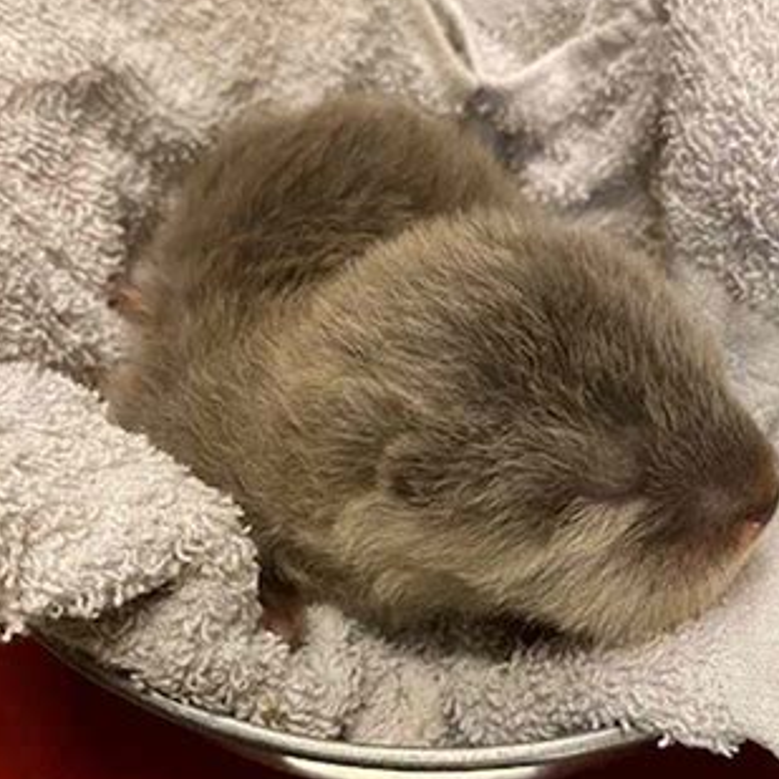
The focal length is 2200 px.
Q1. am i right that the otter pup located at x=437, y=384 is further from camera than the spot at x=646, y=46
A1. nope

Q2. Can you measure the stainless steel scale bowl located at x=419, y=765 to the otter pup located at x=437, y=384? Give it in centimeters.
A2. 6.7 centimeters

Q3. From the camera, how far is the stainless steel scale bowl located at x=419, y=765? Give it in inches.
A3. 15.0 inches

